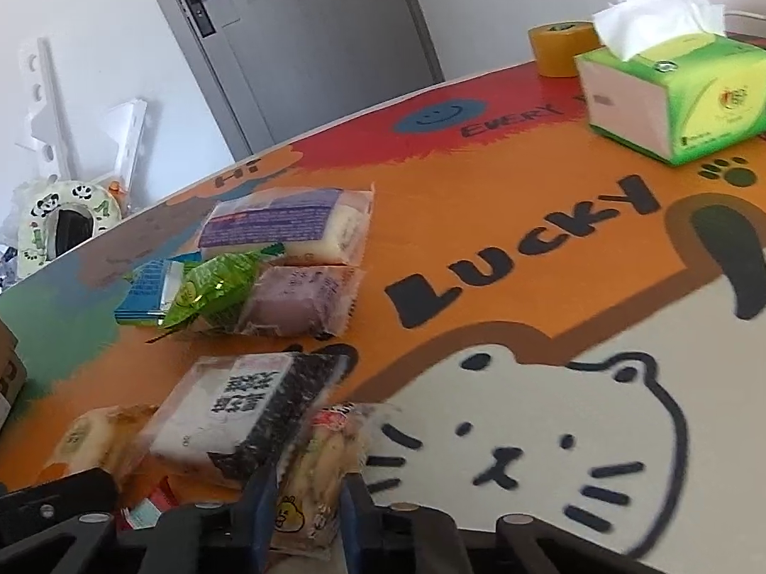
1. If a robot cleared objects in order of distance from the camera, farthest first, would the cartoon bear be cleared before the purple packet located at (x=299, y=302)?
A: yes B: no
B: no
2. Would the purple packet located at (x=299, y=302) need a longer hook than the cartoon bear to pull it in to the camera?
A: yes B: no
A: yes
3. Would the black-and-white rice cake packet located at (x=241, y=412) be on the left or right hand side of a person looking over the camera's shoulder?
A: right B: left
B: left
